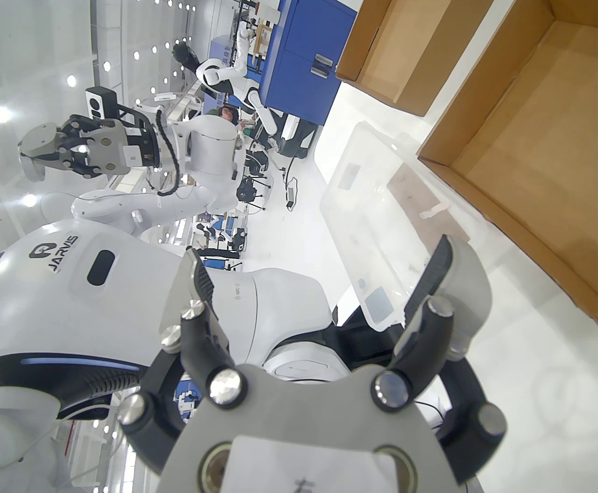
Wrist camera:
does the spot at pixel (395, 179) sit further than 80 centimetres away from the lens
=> No.
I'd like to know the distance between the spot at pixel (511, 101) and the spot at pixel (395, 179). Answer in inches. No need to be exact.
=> Close to 8 inches.
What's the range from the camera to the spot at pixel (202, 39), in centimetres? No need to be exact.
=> The camera is 481 centimetres from the spot at pixel (202, 39).
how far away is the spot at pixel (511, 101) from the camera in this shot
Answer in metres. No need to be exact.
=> It's roughly 0.26 metres from the lens.
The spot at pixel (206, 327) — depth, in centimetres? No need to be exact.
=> Looks like 8 centimetres.
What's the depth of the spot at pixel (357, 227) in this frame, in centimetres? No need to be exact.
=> The camera is 51 centimetres from the spot at pixel (357, 227).
